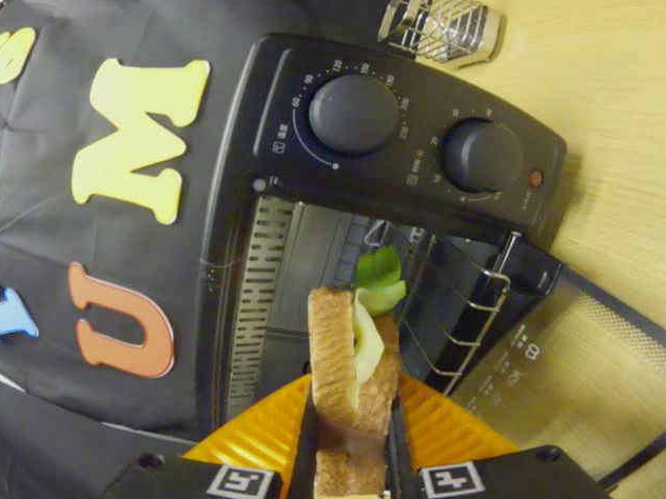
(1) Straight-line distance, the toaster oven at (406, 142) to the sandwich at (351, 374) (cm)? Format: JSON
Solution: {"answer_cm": 10.1}
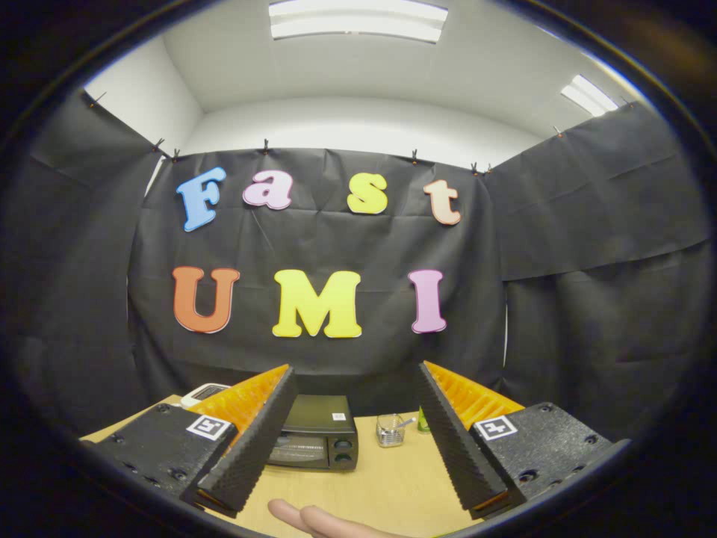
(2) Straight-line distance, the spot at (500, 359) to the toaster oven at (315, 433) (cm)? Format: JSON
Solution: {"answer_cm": 97.5}
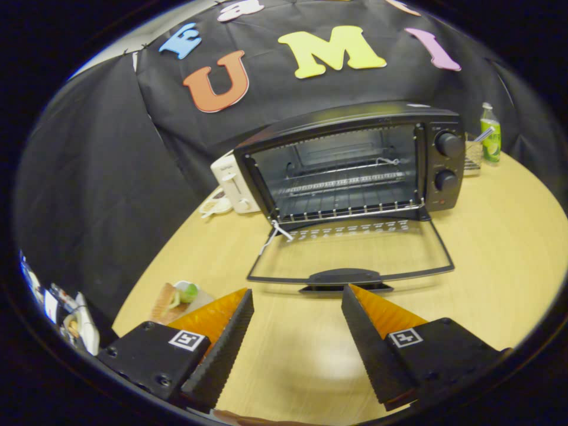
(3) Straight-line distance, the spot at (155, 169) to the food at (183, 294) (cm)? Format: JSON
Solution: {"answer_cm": 80.5}
